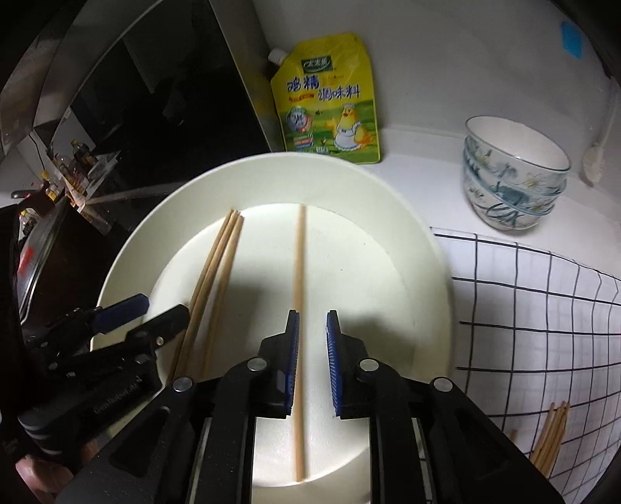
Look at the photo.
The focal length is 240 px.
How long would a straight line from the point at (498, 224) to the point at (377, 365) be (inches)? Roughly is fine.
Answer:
~8in.
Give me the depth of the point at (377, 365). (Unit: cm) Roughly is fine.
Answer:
~8cm.
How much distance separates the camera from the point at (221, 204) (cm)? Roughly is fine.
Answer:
~24cm.
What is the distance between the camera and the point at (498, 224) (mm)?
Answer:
~182mm.
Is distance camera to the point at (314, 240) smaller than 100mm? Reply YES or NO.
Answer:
NO.
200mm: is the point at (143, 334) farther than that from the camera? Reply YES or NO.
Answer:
NO.
